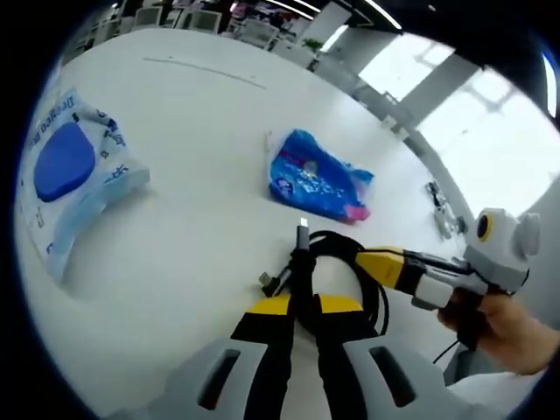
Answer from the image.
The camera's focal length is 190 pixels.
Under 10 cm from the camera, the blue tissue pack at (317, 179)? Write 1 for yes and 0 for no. 0
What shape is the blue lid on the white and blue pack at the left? A rounded oval
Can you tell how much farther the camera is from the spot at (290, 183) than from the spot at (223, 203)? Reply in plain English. The spot at (290, 183) sits 4.4 cm further back.
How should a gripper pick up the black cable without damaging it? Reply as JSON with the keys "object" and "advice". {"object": "black cable", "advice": "Grip the bundled cable gently, avoid squeezing or bending the connectors, and lift slowly so it doesn't snag."}
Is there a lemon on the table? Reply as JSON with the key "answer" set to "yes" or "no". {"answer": "no"}
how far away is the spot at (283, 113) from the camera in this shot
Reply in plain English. Maybe 27.1 cm.
